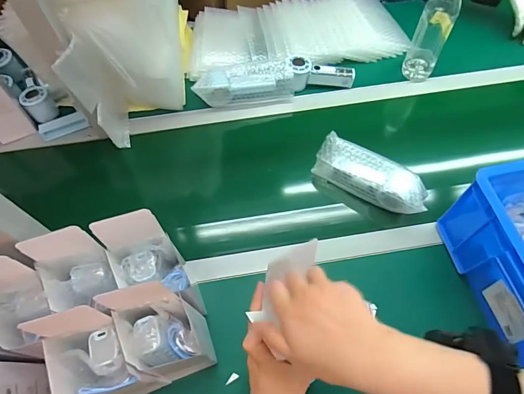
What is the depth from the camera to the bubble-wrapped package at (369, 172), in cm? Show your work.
Edge pixels: (316, 153), (427, 209)
Real span across the view ~ 23.0 cm
Span in the image = sqrt((427 - 316)**2 + (209 - 153)**2) = 124 px
Focal length ~ 350 px
Depth = focal length * real span / span in the image = 350 * 23.0 / 124 = 64.9 cm
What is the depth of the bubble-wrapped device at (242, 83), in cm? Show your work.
Edge pixels: (191, 88), (294, 79)
Real span across the view ~ 22.8 cm
Span in the image = sqrt((294 - 191)**2 + (88 - 79)**2) = 103 px
Depth = focal length * real span / span in the image = 350 * 22.8 / 103 = 77.5 cm
